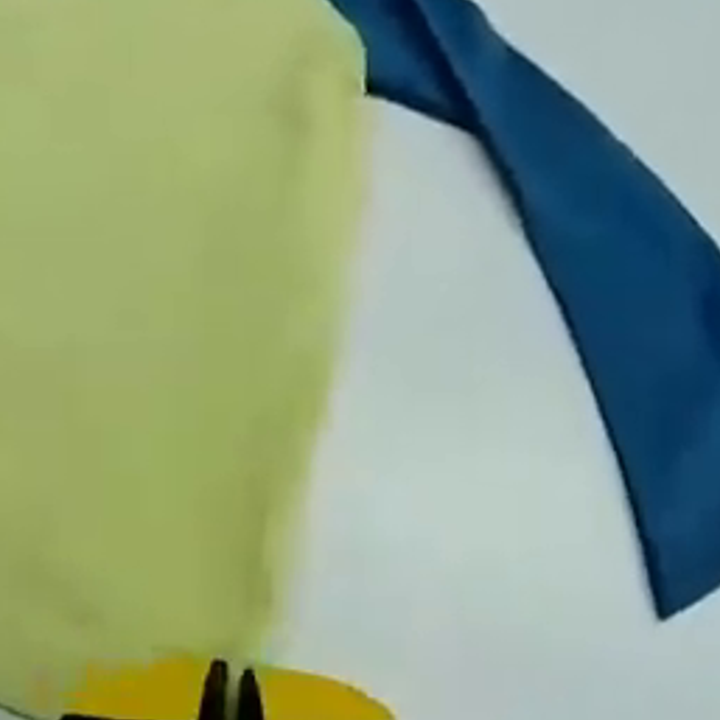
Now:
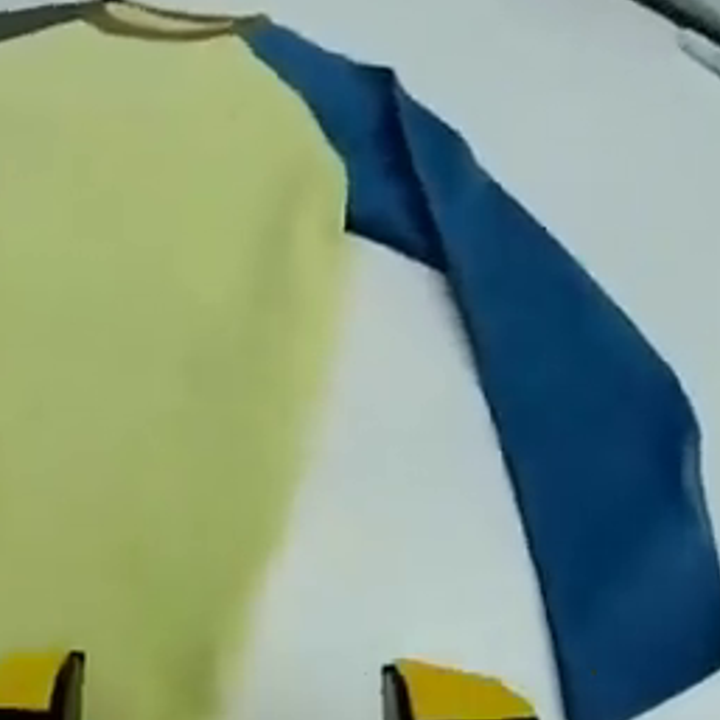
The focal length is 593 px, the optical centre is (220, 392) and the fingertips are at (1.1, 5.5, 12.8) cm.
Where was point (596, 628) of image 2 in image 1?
[671, 499]
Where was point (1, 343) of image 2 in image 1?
[13, 238]
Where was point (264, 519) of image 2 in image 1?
[309, 389]
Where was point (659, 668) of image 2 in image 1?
out of view
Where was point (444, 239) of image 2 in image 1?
[471, 99]
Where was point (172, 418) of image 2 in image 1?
[206, 298]
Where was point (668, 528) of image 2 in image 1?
out of view
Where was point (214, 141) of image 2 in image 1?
[217, 15]
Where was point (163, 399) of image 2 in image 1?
[195, 278]
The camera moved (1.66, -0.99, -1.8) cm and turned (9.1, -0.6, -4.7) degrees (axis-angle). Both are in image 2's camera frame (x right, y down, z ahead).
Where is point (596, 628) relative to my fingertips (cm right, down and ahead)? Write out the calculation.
Same point in image 1: (671, 499)
Lens distortion: too large to triangulate
Depth by eye ≈ 15.4 cm
Right of the camera ≈ 12.3 cm
Down from the camera ≈ 7.7 cm
Offset = (right, down, depth) - fingertips = (12.3, 7.7, 15.4) - (1.1, 5.5, 12.8) = (11.2, 2.2, 2.6) cm
If I closed now, would that point be between the fingertips? no
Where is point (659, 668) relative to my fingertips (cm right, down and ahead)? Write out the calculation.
Same point in image 1: out of view, so can't triangulate
Depth by eye ≈ 14.4 cm
Right of the camera ≈ 14.9 cm
Down from the camera ≈ 9.4 cm
Offset = (right, down, depth) - fingertips = (14.9, 9.4, 14.4) - (1.1, 5.5, 12.8) = (13.8, 3.9, 1.6) cm
If I closed now, would that point be between the fingertips? no
